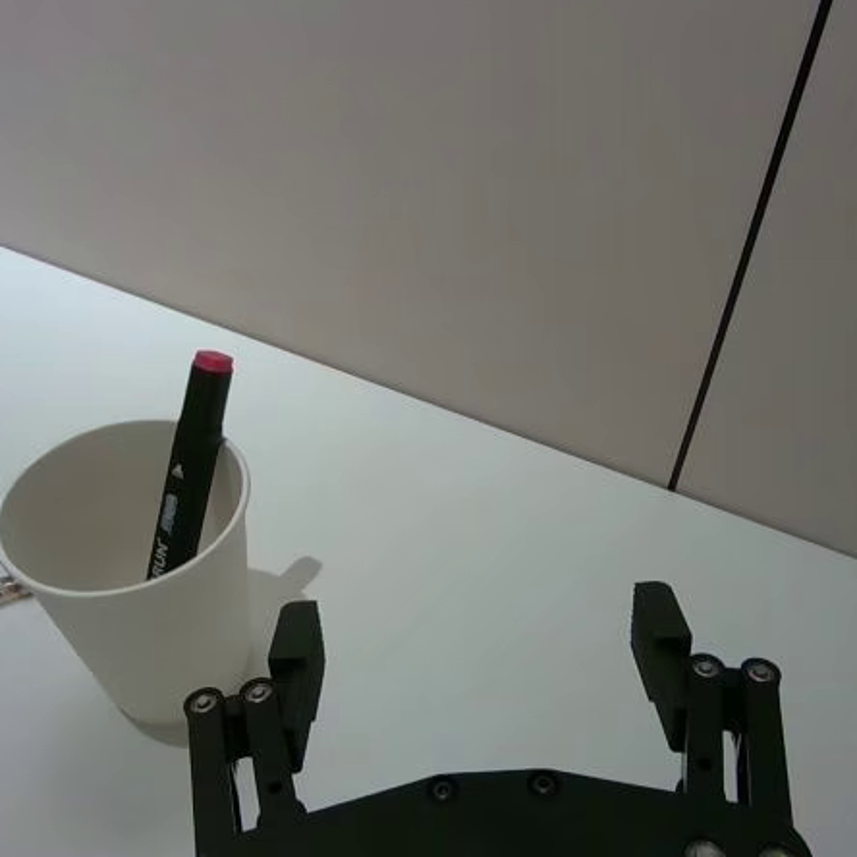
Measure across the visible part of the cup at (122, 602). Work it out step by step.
True size ≈ 12.5 cm
Endpoints: (118, 425), (125, 713)
Size in pixels = sqrt((125 - 118)^2 + (713 - 425)^2) = 288 px
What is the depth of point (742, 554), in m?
0.42
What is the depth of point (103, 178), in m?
0.54
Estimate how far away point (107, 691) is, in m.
0.32
